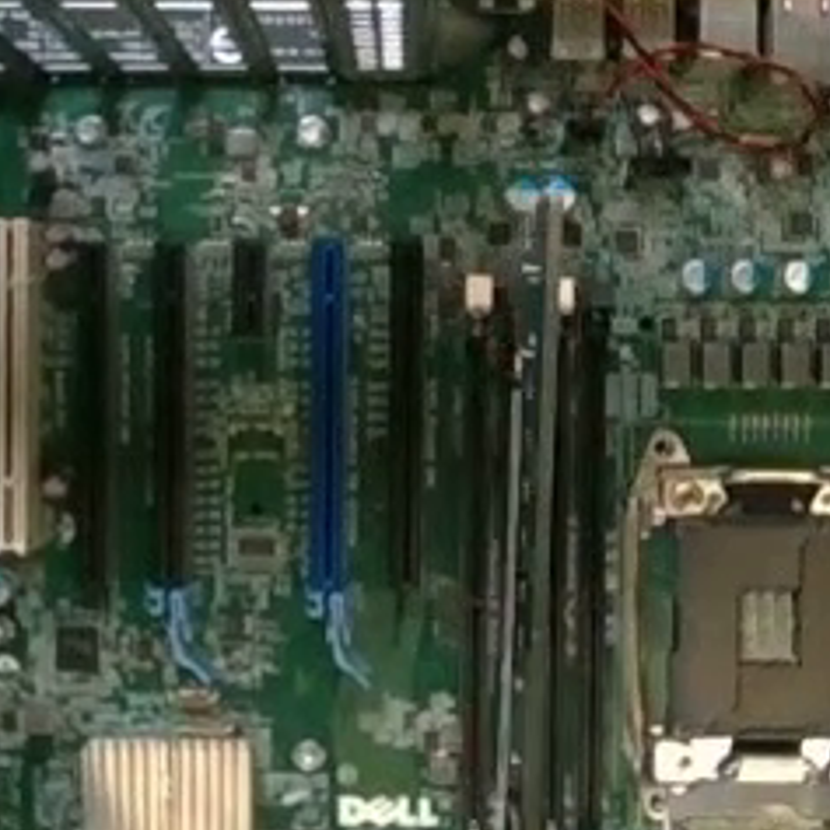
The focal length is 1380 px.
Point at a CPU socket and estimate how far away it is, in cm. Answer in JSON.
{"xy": [765, 572], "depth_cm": 36.5}
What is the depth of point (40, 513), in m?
0.36
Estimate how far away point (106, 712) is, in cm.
36.7
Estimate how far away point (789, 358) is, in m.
0.36
